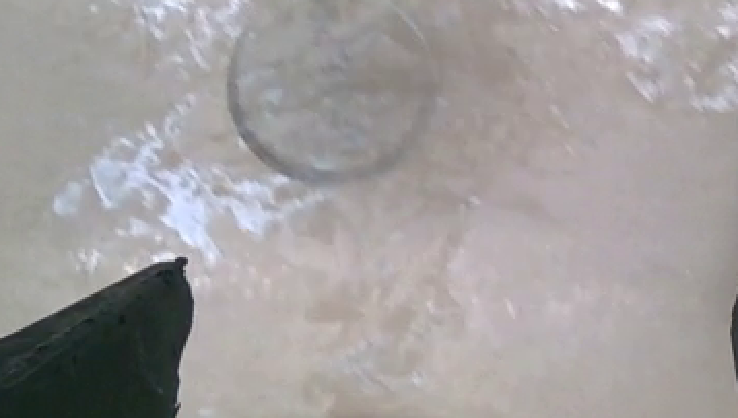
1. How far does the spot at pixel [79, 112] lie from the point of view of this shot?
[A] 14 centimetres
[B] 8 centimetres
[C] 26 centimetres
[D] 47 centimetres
[C] 26 centimetres
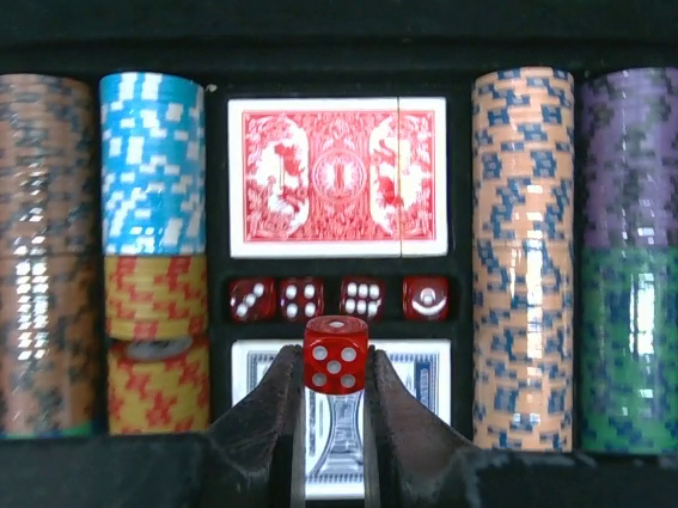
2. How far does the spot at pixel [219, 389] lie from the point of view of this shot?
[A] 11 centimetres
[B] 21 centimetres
[B] 21 centimetres
